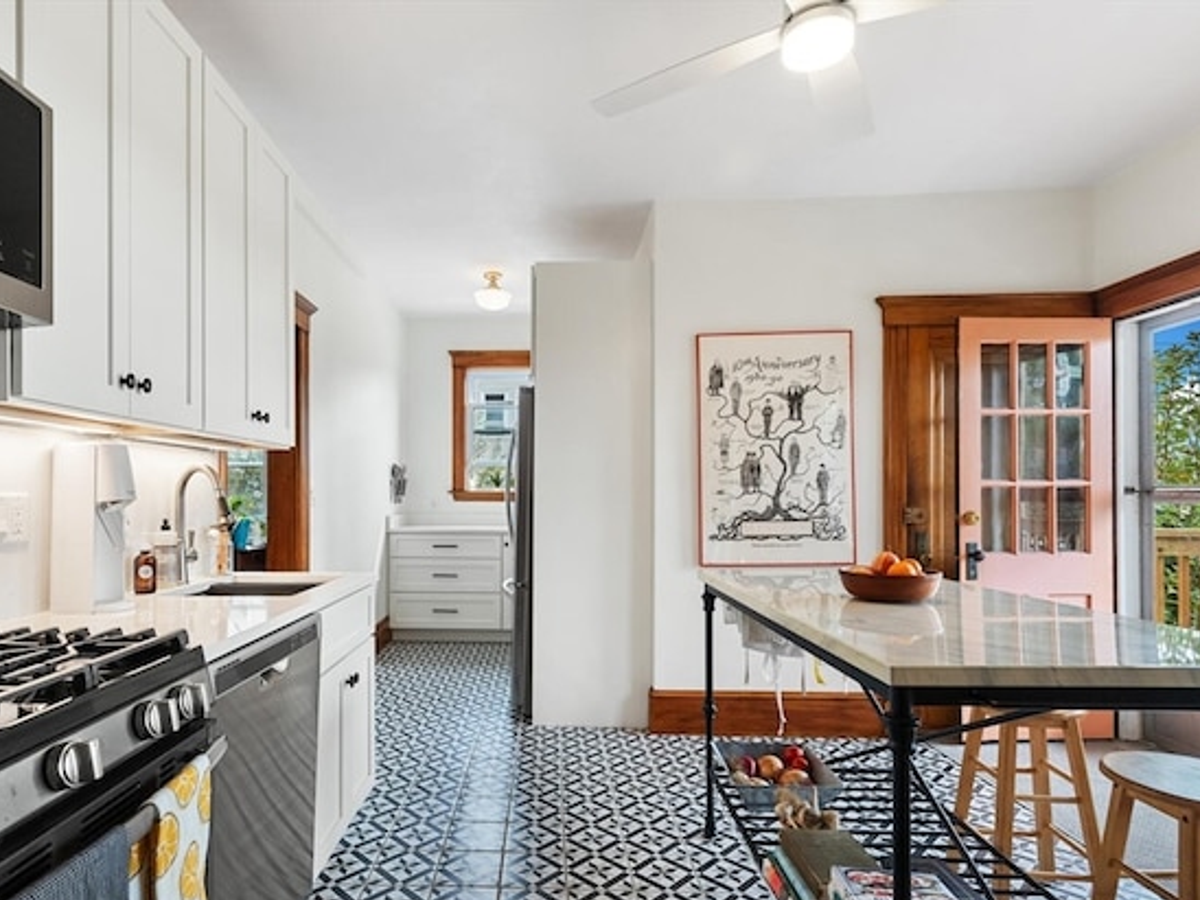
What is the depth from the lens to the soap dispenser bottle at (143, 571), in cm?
223.2
